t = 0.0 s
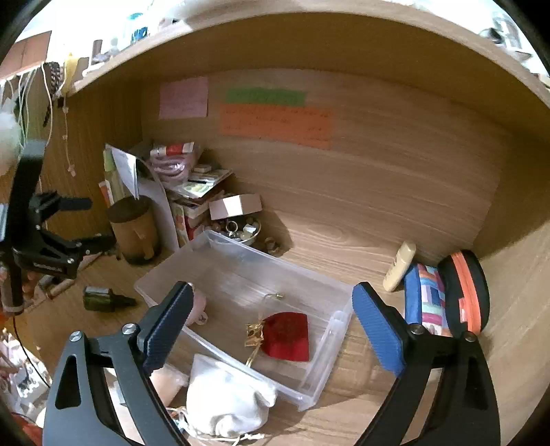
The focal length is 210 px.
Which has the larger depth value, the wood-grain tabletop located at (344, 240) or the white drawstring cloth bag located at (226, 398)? That would be the wood-grain tabletop.
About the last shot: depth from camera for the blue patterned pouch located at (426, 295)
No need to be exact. It's roughly 25 cm from the lens.
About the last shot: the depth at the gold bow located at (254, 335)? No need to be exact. 25 cm, roughly.
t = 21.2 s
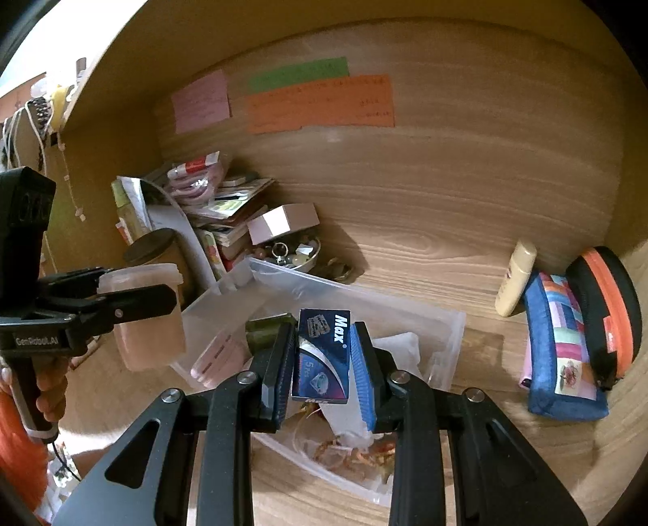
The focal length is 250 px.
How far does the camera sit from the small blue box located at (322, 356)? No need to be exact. 11 cm or so.
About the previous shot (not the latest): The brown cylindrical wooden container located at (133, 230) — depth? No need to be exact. It's roughly 31 cm from the lens.
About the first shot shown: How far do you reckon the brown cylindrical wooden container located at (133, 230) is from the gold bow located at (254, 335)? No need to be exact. I get 26 cm.
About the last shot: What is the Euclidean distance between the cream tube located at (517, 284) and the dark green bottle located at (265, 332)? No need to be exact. 29 cm or so.
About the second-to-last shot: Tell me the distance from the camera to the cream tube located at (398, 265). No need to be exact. I'd estimate 31 cm.
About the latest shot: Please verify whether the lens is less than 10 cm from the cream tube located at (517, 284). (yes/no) no
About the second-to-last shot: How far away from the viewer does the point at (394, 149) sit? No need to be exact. Roughly 27 cm.
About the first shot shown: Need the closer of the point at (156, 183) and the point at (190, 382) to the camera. The point at (190, 382) is nearer the lens.
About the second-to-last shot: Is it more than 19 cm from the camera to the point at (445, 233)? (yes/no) yes
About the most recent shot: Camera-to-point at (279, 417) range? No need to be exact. I'd say 7 cm.
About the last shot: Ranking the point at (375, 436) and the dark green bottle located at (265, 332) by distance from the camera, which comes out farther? The dark green bottle located at (265, 332) lies farther out.
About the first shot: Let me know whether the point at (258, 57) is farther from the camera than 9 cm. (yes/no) yes
